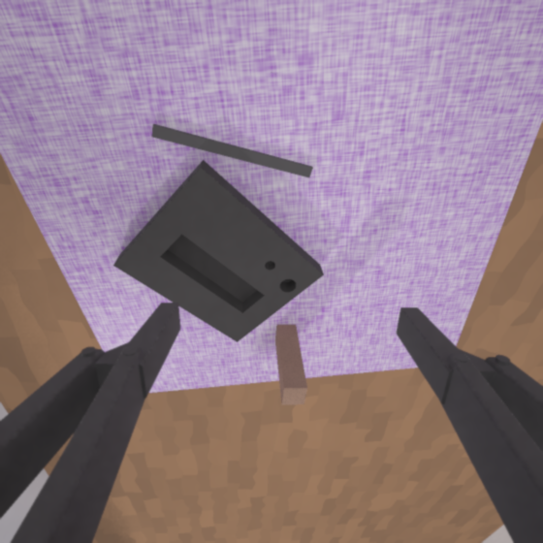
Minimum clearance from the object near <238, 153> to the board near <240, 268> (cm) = 0.8
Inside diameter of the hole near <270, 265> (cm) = 1.0
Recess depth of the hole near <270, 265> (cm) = 1.0
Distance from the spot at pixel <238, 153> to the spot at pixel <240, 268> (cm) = 10.3
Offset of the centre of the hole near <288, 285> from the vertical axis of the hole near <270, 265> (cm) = 3.1
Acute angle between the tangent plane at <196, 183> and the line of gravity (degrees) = 90
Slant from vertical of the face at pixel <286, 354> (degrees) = 0
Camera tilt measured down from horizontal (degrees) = 55
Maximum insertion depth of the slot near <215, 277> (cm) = 1.8
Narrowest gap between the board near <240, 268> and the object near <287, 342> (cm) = 2.7
